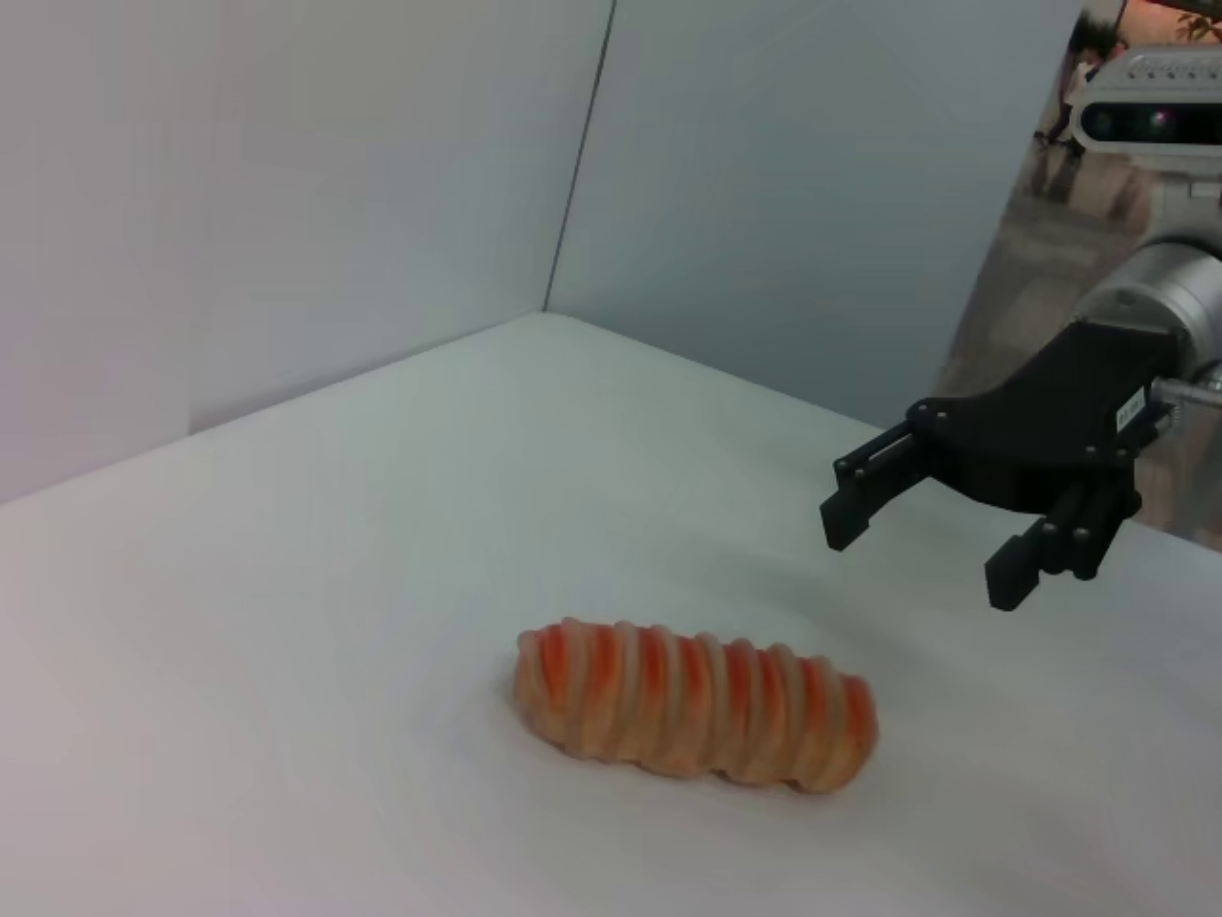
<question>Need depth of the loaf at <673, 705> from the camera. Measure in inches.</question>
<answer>Approximately 16.2 inches.</answer>
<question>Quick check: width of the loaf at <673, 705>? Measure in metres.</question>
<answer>It's about 0.053 metres across.</answer>
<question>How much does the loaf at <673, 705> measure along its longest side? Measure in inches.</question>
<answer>Somewhere around 5.2 inches.</answer>
